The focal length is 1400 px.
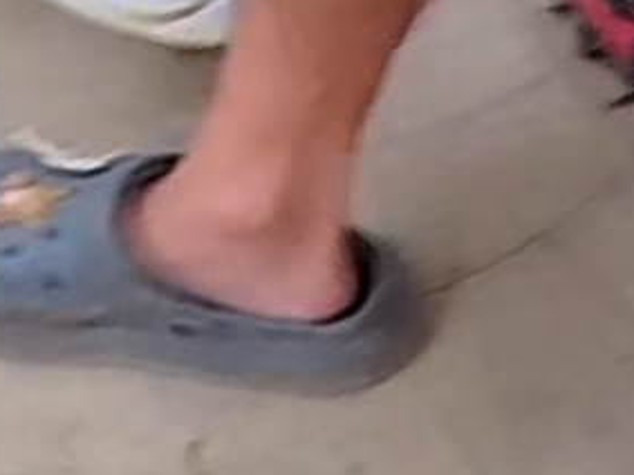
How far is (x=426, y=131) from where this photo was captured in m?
0.778

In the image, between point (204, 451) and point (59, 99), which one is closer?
point (204, 451)

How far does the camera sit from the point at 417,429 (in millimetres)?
695

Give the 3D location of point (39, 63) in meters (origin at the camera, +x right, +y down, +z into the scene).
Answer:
(-0.165, -0.103, 0.825)

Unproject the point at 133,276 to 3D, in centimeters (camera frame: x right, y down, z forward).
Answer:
(-8.9, 1.9, 67.0)

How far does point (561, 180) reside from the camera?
0.755 meters

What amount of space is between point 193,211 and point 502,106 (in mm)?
216

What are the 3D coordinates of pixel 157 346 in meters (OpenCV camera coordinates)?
(-0.079, 0.054, 0.689)

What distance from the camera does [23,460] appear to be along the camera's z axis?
690mm

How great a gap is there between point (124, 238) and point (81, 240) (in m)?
0.022

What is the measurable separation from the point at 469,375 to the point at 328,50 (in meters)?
0.196

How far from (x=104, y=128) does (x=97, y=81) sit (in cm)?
3.1

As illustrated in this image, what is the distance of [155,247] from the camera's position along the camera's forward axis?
0.665m

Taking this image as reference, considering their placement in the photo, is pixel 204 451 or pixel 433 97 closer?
pixel 204 451

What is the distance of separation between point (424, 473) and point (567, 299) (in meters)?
0.121

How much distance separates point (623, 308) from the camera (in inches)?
28.53

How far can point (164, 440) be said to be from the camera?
0.690 metres

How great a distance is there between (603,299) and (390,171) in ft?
0.431

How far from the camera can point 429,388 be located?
704 mm

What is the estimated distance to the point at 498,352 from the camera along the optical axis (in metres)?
0.712
